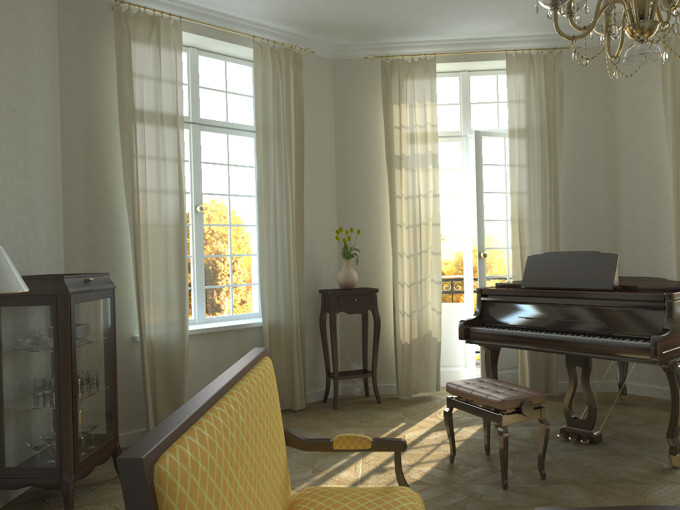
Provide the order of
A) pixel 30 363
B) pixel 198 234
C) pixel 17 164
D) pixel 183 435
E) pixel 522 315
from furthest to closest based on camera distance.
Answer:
pixel 198 234 → pixel 522 315 → pixel 17 164 → pixel 30 363 → pixel 183 435

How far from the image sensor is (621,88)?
586 cm

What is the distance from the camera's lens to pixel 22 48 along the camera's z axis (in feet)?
12.8

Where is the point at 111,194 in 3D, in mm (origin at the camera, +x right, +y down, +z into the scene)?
(-1784, -469, 4592)

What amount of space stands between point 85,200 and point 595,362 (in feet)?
16.4

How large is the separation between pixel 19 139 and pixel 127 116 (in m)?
0.86

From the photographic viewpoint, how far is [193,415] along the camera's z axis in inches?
56.2

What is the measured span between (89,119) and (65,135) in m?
0.23

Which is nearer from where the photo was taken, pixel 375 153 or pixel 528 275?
pixel 528 275

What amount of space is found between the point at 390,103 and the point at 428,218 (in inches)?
48.2

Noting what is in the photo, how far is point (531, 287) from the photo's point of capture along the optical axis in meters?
4.56

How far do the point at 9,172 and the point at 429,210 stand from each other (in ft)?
12.3

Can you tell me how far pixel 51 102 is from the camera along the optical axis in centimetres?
424

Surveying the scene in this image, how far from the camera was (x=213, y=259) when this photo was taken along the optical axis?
18.1ft

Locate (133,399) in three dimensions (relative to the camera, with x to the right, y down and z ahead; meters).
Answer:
(-1.64, 1.15, 4.68)

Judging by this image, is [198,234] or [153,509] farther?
[198,234]

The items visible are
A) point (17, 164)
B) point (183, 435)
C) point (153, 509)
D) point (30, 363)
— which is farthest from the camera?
point (17, 164)

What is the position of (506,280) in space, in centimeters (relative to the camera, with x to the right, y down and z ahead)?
(175, 27, 618)

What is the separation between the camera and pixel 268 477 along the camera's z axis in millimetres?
1924

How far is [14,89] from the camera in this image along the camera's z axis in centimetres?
381

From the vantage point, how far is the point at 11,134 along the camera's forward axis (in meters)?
3.77

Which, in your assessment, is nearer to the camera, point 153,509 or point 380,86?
point 153,509

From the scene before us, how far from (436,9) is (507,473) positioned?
12.7 feet
